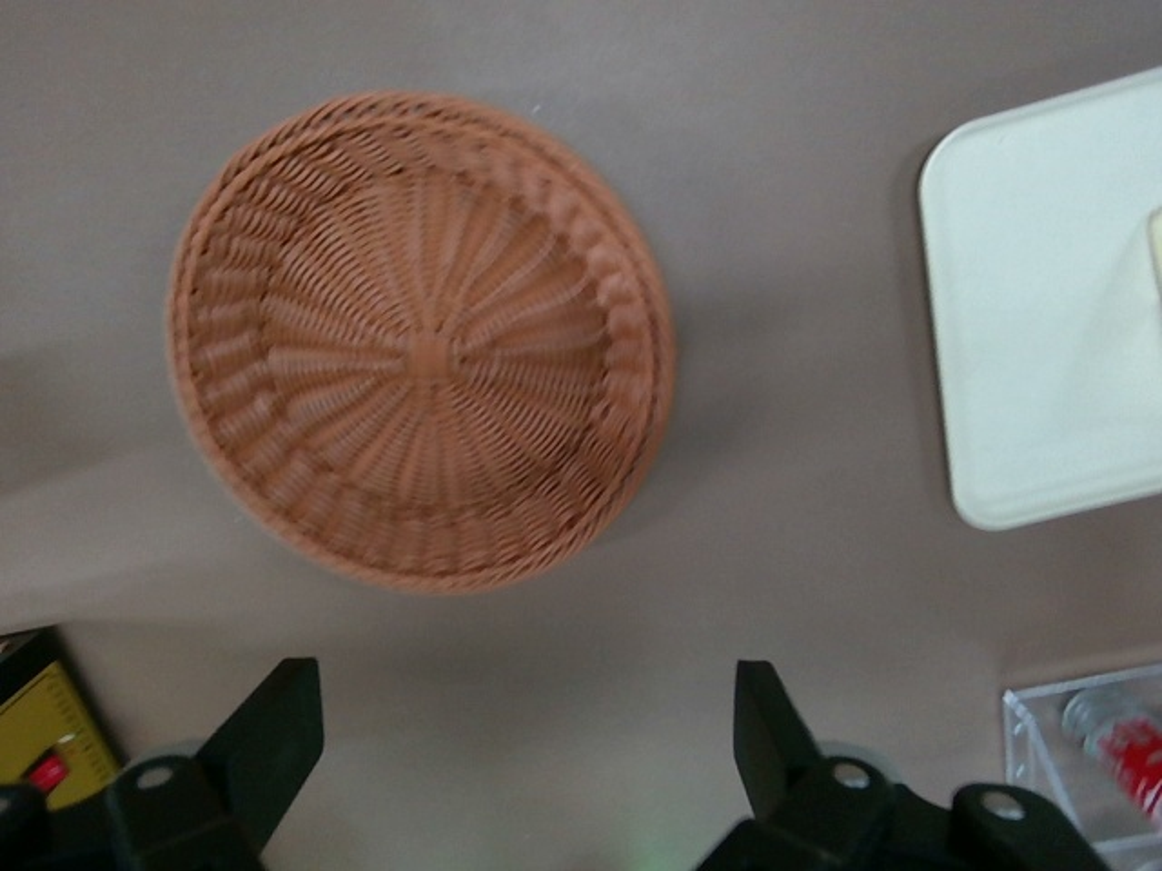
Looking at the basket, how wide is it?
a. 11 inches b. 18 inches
a

